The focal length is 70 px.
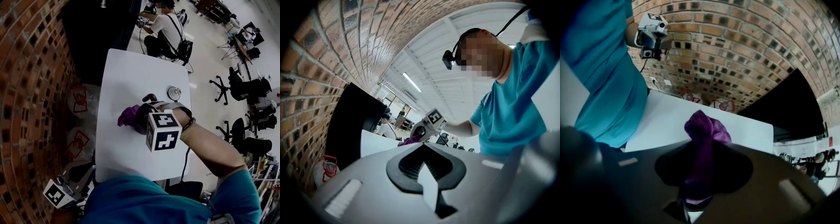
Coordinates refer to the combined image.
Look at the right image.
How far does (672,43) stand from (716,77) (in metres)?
0.416

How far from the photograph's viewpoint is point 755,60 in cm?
28.7

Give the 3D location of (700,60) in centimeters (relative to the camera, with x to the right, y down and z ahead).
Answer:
(-0.1, -36.6, 43.2)

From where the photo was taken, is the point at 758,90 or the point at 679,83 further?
the point at 679,83

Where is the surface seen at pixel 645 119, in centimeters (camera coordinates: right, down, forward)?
(-28.5, 4.3, 32.2)

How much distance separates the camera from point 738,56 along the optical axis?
1.032 feet

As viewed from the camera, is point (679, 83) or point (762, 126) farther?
point (679, 83)

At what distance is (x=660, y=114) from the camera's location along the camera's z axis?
1.094 feet

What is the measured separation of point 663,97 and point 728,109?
1.837ft

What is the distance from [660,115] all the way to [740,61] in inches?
21.94

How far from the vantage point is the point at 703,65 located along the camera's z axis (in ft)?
1.527

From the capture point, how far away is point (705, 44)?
312 millimetres

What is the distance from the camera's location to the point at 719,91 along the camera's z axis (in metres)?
0.679

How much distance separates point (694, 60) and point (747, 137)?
1.961 feet

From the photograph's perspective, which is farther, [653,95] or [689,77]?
[689,77]

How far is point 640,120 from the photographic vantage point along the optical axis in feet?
1.045

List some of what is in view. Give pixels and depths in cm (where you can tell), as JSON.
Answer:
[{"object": "table", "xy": [671, 122], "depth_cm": 32.4}, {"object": "cloth", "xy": [704, 130]}]

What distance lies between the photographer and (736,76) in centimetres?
45.9
